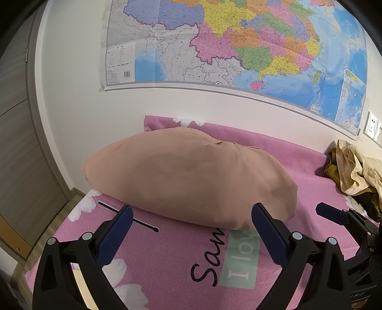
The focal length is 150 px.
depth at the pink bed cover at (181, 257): 159 mm
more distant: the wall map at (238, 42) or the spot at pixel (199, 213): The wall map at (238, 42)
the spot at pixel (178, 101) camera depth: 385 mm
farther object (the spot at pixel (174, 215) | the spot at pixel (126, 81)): The spot at pixel (126, 81)
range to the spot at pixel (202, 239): 183 mm
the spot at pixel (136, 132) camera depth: 474 mm
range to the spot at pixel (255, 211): 98 mm
